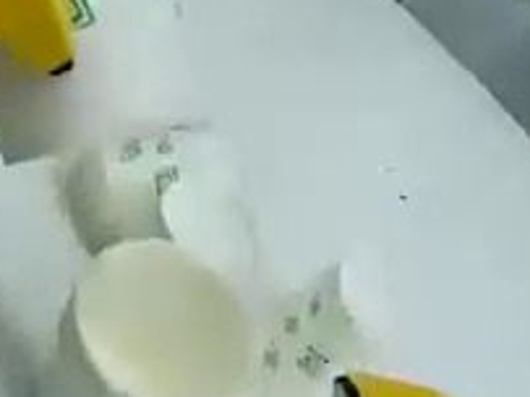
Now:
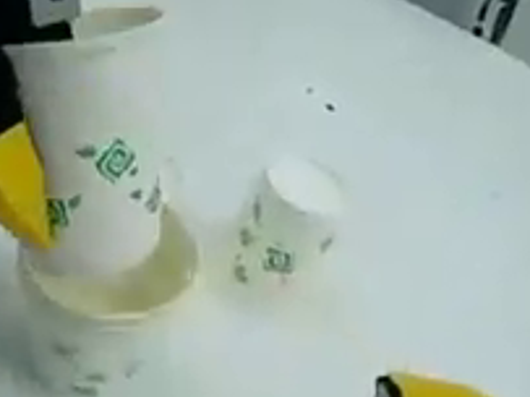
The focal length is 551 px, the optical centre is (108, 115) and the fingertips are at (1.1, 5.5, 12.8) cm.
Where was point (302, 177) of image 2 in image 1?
[363, 281]
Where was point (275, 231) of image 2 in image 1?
[322, 331]
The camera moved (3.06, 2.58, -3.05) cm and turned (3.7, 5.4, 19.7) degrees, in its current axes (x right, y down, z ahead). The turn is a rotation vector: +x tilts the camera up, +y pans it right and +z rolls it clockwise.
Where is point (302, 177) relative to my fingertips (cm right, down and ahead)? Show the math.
Same point in image 1: (363, 281)
Lens distortion: too large to triangulate
Depth ~ 30.0 cm
Right of the camera ~ 11.1 cm
Down from the camera ~ 3.6 cm
From the fingertips = (right, down, depth) - fingertips = (11.1, 3.6, 30.0) - (1.1, 5.5, 12.8) = (10.0, -1.9, 17.2) cm
Would the fingertips close on that exact spot? no
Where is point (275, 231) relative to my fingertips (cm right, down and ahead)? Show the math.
Same point in image 1: (322, 331)
Lens distortion: too large to triangulate
Depth ~ 28.7 cm
Right of the camera ~ 9.1 cm
Down from the camera ~ 6.4 cm
From the fingertips = (right, down, depth) - fingertips = (9.1, 6.4, 28.7) - (1.1, 5.5, 12.8) = (8.0, 0.9, 15.9) cm
Would the fingertips close on that exact spot? no
